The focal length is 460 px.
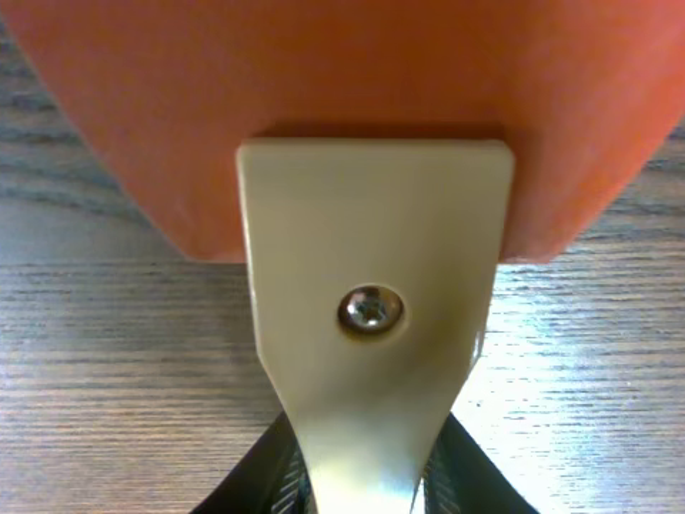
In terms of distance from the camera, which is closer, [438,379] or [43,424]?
[438,379]

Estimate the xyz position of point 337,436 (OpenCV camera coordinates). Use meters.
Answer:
(-0.001, 0.029, 0.075)

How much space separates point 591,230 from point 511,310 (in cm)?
2.0

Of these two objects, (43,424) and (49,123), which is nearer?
(49,123)

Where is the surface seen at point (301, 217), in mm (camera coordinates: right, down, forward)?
(-5, -5, 60)

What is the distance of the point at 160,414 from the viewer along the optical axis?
3.80 inches

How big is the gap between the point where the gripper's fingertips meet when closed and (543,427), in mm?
39

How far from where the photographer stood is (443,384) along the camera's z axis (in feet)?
0.233

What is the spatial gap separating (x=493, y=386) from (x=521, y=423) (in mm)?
13

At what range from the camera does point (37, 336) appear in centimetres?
8.8

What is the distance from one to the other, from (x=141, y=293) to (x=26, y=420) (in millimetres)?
42

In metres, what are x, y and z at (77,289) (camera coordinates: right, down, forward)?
(-0.047, 0.006, 0.084)

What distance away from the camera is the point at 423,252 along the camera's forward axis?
0.200 ft

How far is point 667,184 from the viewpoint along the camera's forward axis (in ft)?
0.242

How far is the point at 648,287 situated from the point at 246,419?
82 millimetres

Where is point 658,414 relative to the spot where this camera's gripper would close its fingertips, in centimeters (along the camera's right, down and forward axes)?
(6.4, -0.1, 0.1)

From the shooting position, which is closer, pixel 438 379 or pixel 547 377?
pixel 438 379

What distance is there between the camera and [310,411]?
0.239 ft

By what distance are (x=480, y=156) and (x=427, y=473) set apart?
5.6 centimetres

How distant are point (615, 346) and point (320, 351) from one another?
6.0 cm

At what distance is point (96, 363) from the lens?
0.299 feet

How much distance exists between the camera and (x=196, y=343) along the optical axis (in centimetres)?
8.9

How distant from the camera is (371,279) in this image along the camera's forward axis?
6.3 centimetres

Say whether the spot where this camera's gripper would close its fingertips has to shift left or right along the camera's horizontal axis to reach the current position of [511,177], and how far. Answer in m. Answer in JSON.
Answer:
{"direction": "right", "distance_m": 0.017}
